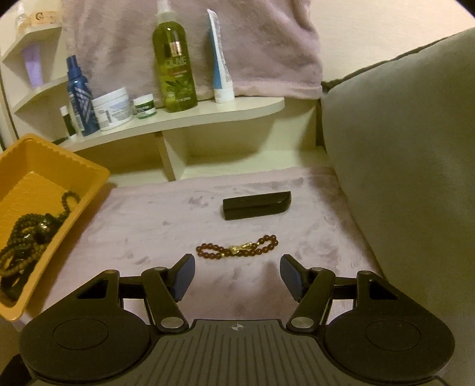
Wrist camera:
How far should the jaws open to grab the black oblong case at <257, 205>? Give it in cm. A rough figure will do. around 2 centimetres
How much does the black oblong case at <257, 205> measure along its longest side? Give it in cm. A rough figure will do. around 7 centimetres
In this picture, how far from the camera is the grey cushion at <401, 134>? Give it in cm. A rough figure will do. around 13 centimetres
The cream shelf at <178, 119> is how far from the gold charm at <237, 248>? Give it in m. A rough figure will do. around 0.17 metres
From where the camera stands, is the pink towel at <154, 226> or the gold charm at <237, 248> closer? the gold charm
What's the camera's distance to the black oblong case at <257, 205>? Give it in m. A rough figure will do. around 0.23 metres
